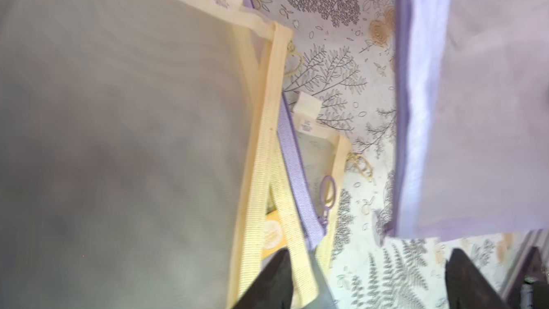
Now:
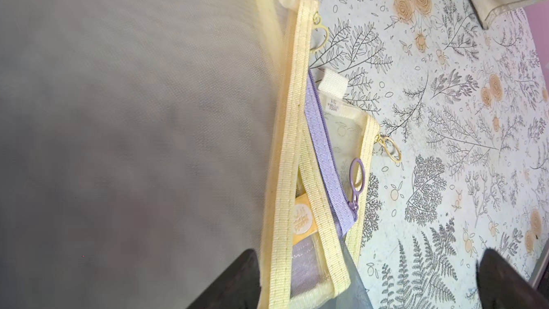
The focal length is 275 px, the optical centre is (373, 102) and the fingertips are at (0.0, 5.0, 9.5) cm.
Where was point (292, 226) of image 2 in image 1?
[262, 241]
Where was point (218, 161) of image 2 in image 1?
[193, 181]
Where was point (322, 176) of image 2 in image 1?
[293, 193]
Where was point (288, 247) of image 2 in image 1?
[257, 261]
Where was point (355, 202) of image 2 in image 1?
[325, 217]
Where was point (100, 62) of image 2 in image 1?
[86, 94]
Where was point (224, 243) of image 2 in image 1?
[197, 256]
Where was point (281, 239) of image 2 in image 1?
[250, 253]
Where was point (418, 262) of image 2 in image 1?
[389, 274]
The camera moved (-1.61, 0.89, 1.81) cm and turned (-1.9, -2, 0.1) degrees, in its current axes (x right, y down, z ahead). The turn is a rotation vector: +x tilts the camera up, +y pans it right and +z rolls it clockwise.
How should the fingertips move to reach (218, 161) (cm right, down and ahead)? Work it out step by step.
Match in image 1: (193, 181)
Lens distortion: small, but non-square pixels can throw off triangulation
Estimated depth ≈ 15.3 cm
Right of the camera ≈ -8.6 cm
Down from the camera ≈ 3.1 cm
Offset = (right, down, depth) − fingertips = (-8.6, 3.1, 15.3) − (0.0, 5.0, 9.5) = (-8.6, -1.9, 5.8) cm
Between the fingers? no
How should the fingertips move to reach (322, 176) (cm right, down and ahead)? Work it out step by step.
Match in image 1: (293, 193)
Lens distortion: small
Without the rotation = (293, 193) rotated by (1.9, 2, -0.1) degrees = (304, 182)
Parallax in x = 304 − 322 = -18 px
Pixels from centre = 304 − 373 = -69 px
Depth = (focal length × move right − pixels from centre × move ahead) ÷ parallax = (275 × (-1.61) − (-69) × 1.81) ÷ (-18) = (-442.75 − (-124.89)) ÷ (-18) = -317.86 ÷ (-18) = 17.7 cm
Right of the camera ≈ -3.3 cm
Down from the camera ≈ 4.4 cm
Offset = (right, down, depth) − fingertips = (-3.3, 4.4, 17.7) − (0.0, 5.0, 9.5) = (-3.3, -0.6, 8.2) cm
Between the fingers? no
